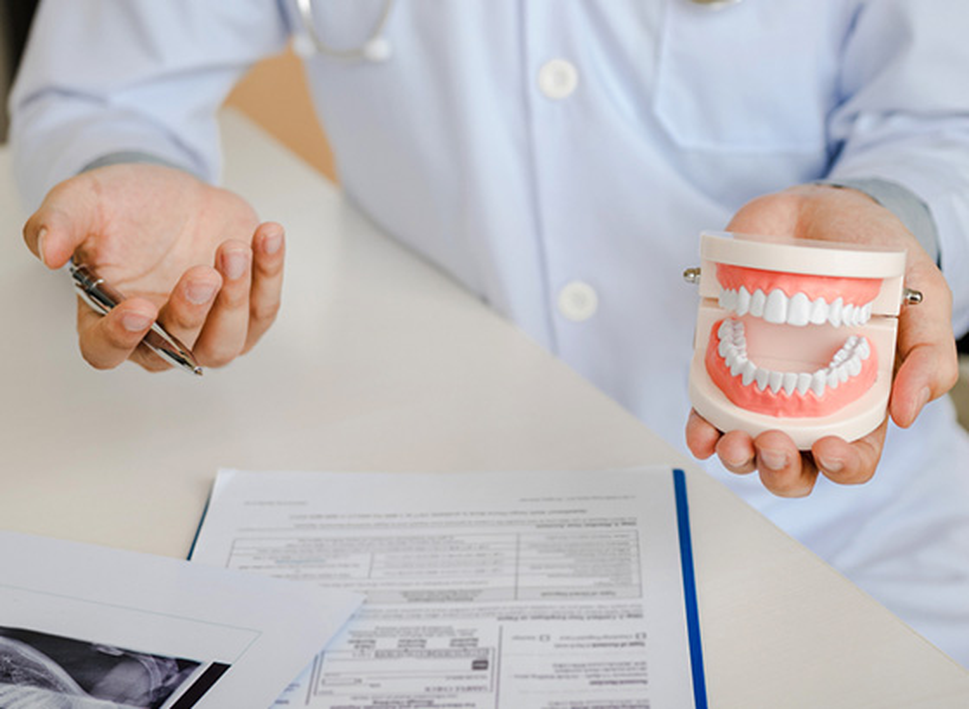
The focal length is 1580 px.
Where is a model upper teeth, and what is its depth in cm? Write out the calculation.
Location: (793, 308)
Edges: (720, 300), (871, 317)
Apparent size = √((871 - 720)² + (317 - 300)²) = 152 px
Physical size ≈ 5.7 cm
Distance from the camera = focal length · physical size / apparent size = 1580 · 5.7 / 152 = 59.2 cm
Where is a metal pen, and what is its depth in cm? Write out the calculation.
Location: (113, 298)
Edges: (68, 267), (201, 374)
Apparent size = √((201 - 68)² + (374 - 267)²) = 171 px
Physical size ≈ 7.2 cm
Distance from the camera = focal length · physical size / apparent size = 1580 · 7.2 / 171 = 66.5 cm
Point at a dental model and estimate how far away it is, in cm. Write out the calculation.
Location: (795, 336)
Edges: (696, 334), (893, 338)
Apparent size = √((893 - 696)² + (338 - 334)²) = 197 px
Physical size ≈ 7.6 cm
Distance from the camera = focal length · physical size / apparent size = 1580 · 7.6 / 197 = 61.0 cm
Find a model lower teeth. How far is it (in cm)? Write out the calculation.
Location: (789, 379)
Edges: (718, 353), (860, 370)
Apparent size = √((860 - 718)² + (370 - 353)²) = 143 px
Physical size ≈ 5.5 cm
Distance from the camera = focal length · physical size / apparent size = 1580 · 5.5 / 143 = 60.8 cm
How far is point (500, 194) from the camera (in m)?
0.84
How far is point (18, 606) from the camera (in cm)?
58.7
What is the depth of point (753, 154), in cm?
82.2
